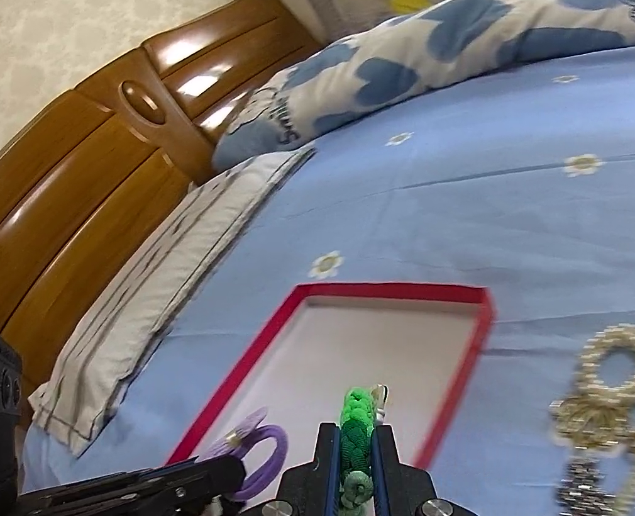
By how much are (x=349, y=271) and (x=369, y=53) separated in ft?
2.122

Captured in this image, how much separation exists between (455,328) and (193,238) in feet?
1.767

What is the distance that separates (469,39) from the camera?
677 millimetres

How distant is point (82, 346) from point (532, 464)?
726mm

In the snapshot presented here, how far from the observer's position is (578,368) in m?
0.197

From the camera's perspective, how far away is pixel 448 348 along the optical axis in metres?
0.271

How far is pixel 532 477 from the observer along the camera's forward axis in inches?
6.40

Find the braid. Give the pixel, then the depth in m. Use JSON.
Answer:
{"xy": [356, 438], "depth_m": 0.116}

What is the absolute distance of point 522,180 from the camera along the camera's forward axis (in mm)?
380

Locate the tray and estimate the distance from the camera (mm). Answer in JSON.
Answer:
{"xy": [469, 355], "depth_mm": 236}

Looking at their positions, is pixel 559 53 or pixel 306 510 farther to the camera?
pixel 559 53

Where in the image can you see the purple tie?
(261, 457)

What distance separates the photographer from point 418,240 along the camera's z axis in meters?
0.401

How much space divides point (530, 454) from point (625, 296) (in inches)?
5.38

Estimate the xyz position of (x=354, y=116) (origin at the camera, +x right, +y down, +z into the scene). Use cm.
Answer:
(7.9, -33.5, 86.4)

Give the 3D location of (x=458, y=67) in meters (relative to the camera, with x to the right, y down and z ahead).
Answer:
(0.282, -0.420, 0.719)

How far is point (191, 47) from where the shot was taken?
1180mm

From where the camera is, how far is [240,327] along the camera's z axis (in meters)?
0.464

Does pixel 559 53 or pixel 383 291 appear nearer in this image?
pixel 383 291

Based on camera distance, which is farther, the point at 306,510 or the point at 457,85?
the point at 457,85
